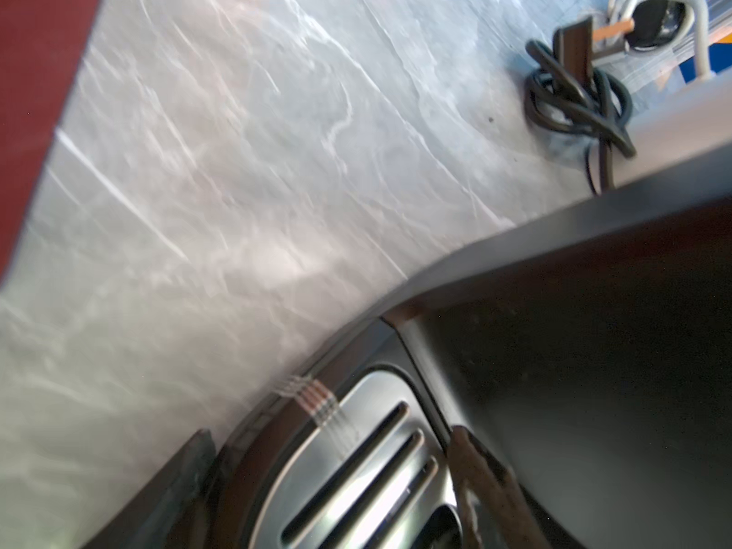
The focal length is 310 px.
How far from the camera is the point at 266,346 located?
0.112 m

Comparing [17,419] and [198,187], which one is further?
[198,187]

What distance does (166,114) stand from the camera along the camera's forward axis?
11.1 cm

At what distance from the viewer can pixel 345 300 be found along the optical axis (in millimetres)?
133

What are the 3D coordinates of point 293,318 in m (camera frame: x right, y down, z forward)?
(-0.029, 0.016, 0.120)

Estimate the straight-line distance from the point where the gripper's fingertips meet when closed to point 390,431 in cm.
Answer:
2.1

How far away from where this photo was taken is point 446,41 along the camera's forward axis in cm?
21.4

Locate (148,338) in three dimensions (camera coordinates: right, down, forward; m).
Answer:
(-0.072, 0.020, 0.094)

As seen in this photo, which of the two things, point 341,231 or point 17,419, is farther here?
point 341,231

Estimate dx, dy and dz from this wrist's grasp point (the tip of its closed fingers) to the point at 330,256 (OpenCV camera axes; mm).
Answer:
(-6, -57, 38)

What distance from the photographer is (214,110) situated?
121mm

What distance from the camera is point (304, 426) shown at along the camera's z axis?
0.090 meters

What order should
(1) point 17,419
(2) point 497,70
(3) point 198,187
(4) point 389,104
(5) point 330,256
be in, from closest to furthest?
(1) point 17,419, (3) point 198,187, (5) point 330,256, (4) point 389,104, (2) point 497,70

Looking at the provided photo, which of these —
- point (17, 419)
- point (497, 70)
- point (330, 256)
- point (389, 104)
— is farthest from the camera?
point (497, 70)

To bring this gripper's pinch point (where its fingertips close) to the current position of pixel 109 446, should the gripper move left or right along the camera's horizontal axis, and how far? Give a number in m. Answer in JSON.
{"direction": "left", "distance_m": 0.066}

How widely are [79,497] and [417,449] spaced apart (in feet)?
0.339

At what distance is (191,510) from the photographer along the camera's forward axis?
7.7cm

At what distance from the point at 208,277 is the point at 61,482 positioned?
66mm

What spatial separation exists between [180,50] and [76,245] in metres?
0.086

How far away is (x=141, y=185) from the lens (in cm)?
10.1

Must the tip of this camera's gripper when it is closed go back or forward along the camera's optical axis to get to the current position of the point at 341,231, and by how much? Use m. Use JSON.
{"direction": "forward", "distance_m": 0.044}

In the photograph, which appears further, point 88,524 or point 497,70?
point 497,70

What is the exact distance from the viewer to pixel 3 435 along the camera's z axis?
0.073 metres

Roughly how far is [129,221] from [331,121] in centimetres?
9.8

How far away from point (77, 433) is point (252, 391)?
0.164 feet

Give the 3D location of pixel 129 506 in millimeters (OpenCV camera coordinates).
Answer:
(-51, 46, 61)
